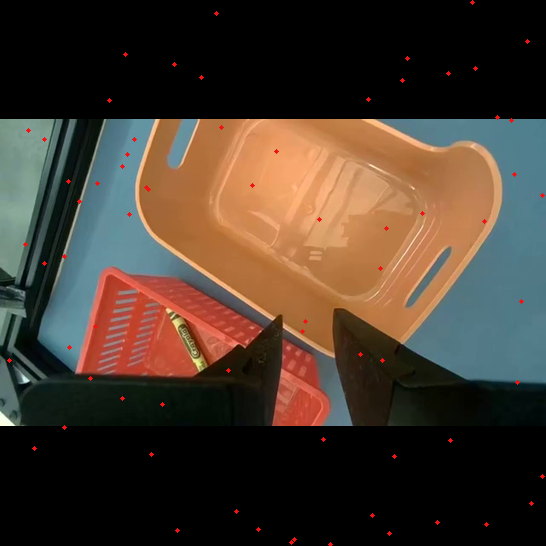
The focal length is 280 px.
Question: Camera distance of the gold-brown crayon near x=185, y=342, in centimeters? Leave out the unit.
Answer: 21.9

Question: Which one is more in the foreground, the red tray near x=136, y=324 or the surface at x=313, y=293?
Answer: surface at x=313, y=293

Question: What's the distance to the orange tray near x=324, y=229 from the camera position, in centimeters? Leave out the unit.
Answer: 17.8

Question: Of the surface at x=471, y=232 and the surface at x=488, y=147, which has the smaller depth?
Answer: surface at x=471, y=232

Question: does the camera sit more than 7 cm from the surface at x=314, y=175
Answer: Yes

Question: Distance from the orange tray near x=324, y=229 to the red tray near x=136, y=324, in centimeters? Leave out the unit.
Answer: 15.8

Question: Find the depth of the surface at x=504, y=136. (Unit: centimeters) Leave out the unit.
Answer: 14.6

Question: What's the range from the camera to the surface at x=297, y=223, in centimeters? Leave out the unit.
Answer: 18.3

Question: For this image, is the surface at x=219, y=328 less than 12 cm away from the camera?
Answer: No

